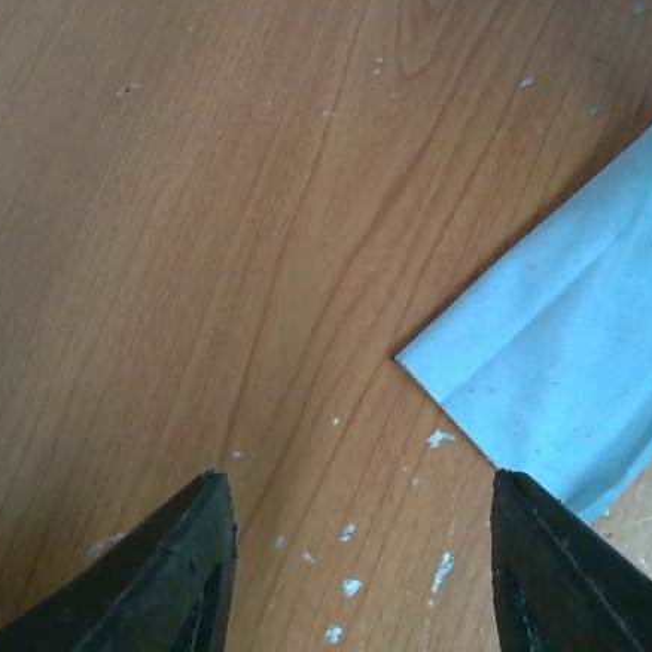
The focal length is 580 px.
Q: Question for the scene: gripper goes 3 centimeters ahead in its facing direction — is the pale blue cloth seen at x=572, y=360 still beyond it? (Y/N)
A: Y
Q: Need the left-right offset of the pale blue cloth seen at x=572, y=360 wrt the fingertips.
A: Measured left/right from the fingertips, the pale blue cloth seen at x=572, y=360 sits 6.0 centimeters right.
